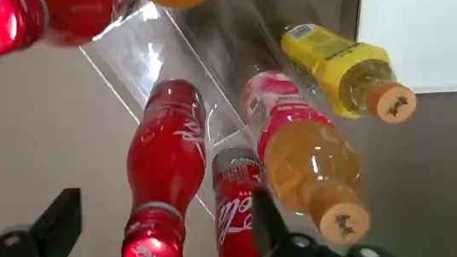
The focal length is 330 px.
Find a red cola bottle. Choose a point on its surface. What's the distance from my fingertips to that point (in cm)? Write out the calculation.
Where the fingertips would meet: at (168, 197), depth: about 15.6 cm
Red cola bottle: at (165, 155), depth: about 19.5 cm
Forward = object depth - fingertip depth = 19.5 - 15.6 = 3.9 cm
Right of the fingertips: about -0.3 cm
Down from the fingertips: about -1.2 cm
Distance = sqrt(forward^2 + right^2 + down^2) = sqrt(3.9^2 + (-0.3)^2 + (-1.2)^2) = 4.1 cm
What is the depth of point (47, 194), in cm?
53.4
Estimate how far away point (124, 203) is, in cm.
53.8
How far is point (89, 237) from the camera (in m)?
0.560
